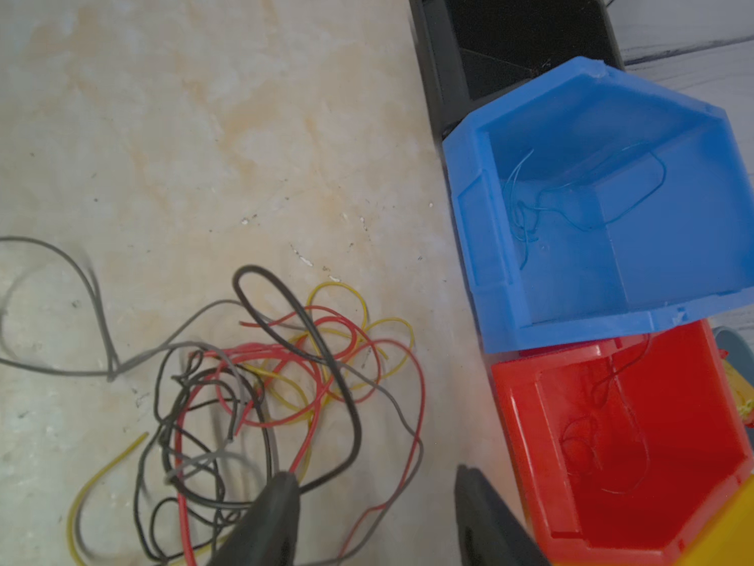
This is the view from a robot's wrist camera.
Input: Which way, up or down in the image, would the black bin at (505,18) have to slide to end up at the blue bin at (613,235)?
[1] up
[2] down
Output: [2] down
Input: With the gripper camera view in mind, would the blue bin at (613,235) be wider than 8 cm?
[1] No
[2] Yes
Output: [2] Yes
